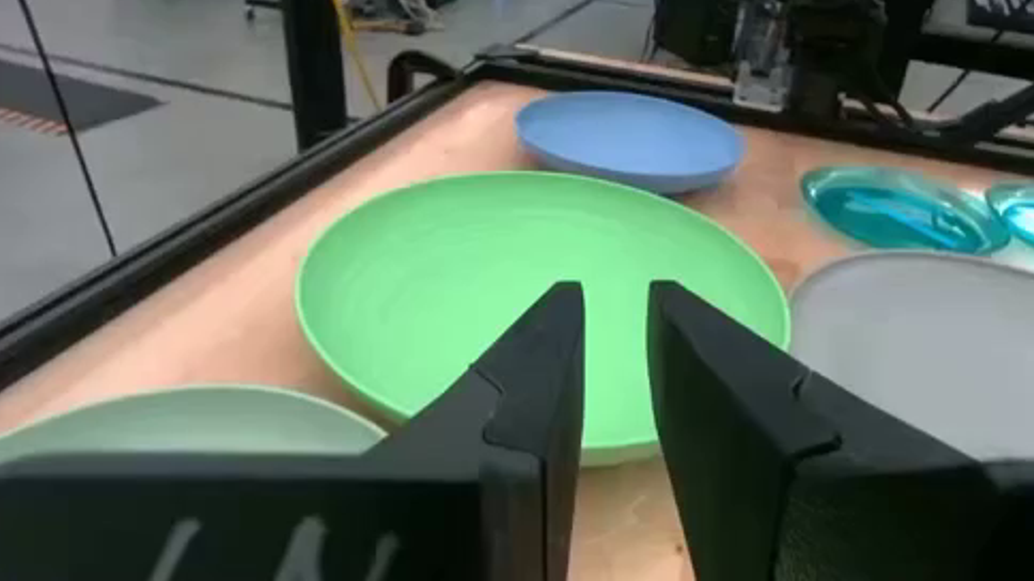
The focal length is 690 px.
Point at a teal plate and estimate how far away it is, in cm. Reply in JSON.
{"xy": [885, 206], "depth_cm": 55.9}
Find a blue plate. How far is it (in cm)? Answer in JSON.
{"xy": [644, 142], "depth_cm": 61.8}
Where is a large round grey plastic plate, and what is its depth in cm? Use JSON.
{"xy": [1028, 370], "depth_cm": 38.0}
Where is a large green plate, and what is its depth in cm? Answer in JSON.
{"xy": [441, 259], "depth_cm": 40.5}
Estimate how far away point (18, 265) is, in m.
1.79
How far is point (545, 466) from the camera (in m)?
0.06
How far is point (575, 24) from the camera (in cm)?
474.6
